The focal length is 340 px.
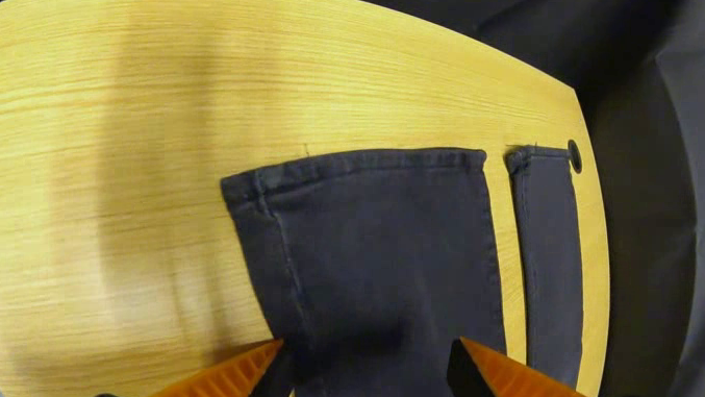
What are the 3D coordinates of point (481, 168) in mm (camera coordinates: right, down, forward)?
(98, -27, 241)

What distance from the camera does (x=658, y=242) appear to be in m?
0.405

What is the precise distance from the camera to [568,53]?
50.0cm

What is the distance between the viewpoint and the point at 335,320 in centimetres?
15.3

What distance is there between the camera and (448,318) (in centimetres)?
19.6

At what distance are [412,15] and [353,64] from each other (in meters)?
0.539

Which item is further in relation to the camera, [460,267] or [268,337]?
[460,267]

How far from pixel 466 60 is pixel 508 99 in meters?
0.070

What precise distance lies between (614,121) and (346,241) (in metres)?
0.595

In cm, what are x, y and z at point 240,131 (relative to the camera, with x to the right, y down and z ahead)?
(-5.2, -3.5, 14.5)

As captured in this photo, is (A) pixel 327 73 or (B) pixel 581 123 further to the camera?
(B) pixel 581 123

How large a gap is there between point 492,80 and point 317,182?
227mm

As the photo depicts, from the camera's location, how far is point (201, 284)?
0.411 feet

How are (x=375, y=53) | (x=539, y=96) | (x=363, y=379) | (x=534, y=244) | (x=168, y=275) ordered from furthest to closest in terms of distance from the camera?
(x=539, y=96), (x=534, y=244), (x=375, y=53), (x=363, y=379), (x=168, y=275)

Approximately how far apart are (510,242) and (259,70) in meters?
0.240

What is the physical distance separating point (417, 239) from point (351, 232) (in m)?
0.046

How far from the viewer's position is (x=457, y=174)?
0.731ft

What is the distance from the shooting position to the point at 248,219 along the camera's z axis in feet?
0.464

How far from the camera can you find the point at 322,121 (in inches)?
6.74

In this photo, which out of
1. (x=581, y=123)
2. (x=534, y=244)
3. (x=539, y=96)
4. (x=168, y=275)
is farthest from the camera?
(x=581, y=123)

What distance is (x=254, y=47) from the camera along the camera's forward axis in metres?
0.153

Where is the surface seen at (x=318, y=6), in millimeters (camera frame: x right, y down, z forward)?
(-25, -139, 180)
